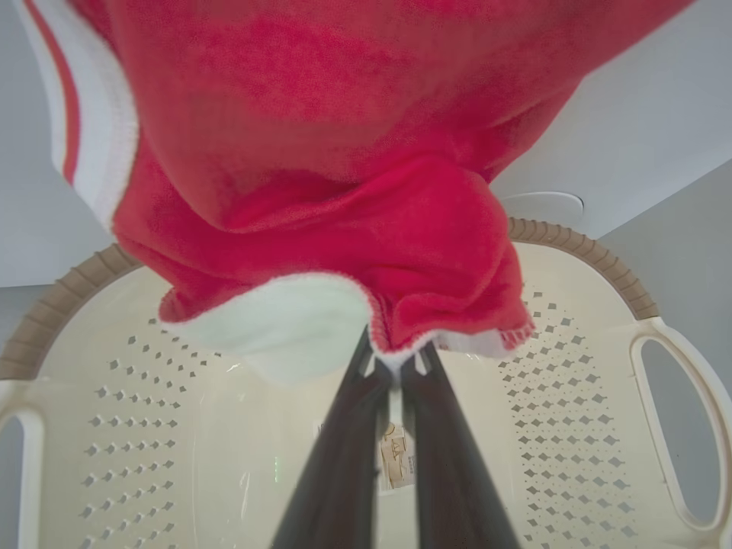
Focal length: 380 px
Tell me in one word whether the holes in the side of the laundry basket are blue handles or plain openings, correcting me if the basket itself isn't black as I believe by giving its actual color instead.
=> Cream
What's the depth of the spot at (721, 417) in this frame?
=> around 14.1 centimeters
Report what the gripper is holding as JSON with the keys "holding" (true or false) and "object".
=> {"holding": true, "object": "red and white cloth"}
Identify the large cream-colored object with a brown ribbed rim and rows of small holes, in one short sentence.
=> It is a plastic laundry basket.
